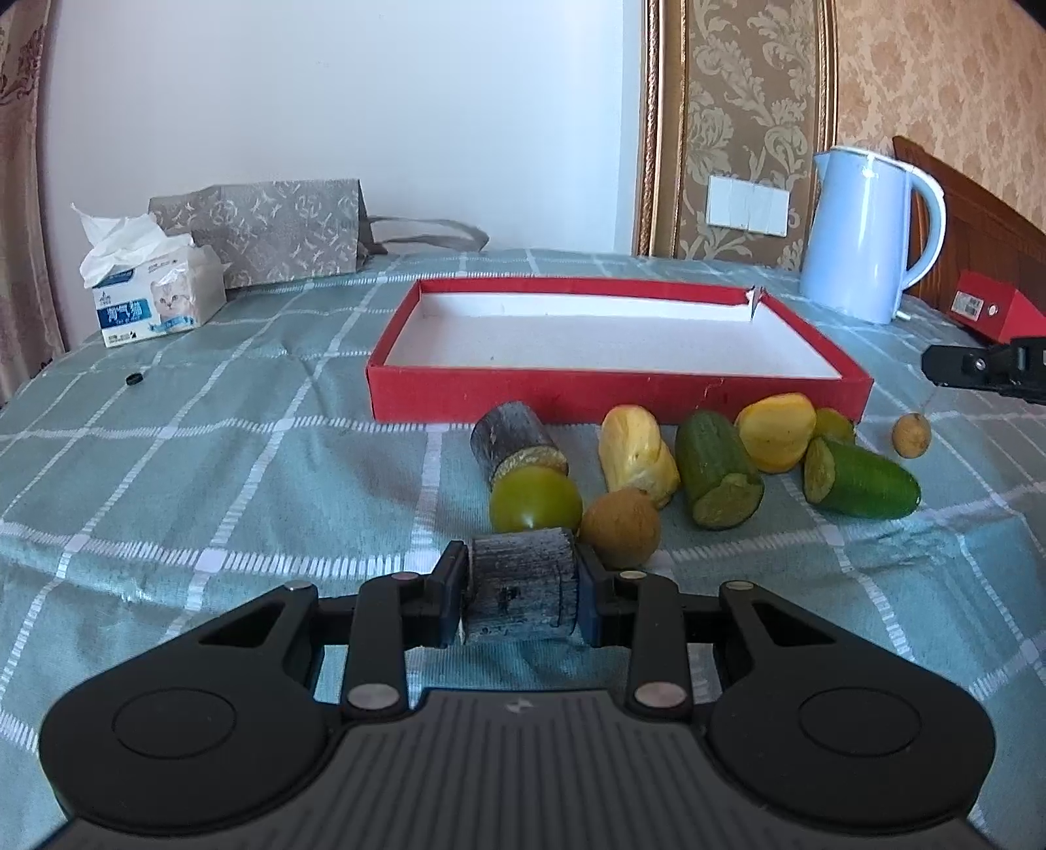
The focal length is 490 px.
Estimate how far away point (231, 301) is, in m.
0.490
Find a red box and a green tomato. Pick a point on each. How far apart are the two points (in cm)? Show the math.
Red box: at (568, 346), depth ≈ 35.3 cm
Green tomato: at (531, 497), depth ≈ 17.0 cm
Difference in the image plane ≈ 9.2 cm
Depth difference = 35.3 − 17.0 = 18.3 cm
Distance = √(difference in the image plane² + depth difference²) = √(9.2² + 18.3²) = 20.5 cm
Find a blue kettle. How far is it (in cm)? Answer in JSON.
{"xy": [855, 267], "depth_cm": 50.1}
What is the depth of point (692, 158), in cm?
69.0
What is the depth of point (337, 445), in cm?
24.0
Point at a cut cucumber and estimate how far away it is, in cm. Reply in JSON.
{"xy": [848, 479], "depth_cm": 18.6}
